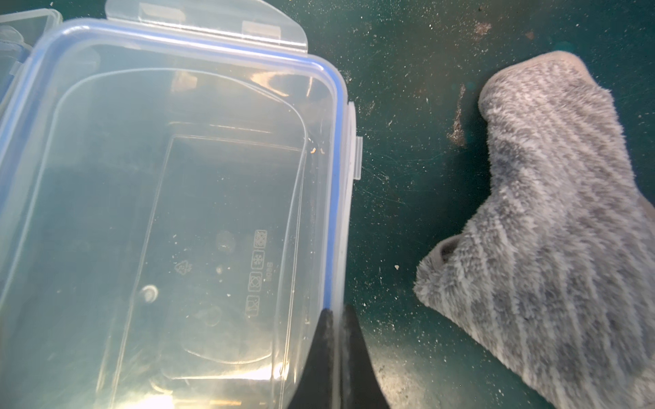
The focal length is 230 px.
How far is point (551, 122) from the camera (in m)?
0.15
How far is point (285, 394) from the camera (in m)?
0.16
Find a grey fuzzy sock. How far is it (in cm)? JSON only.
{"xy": [550, 247], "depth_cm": 12.5}
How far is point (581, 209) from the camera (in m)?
0.13
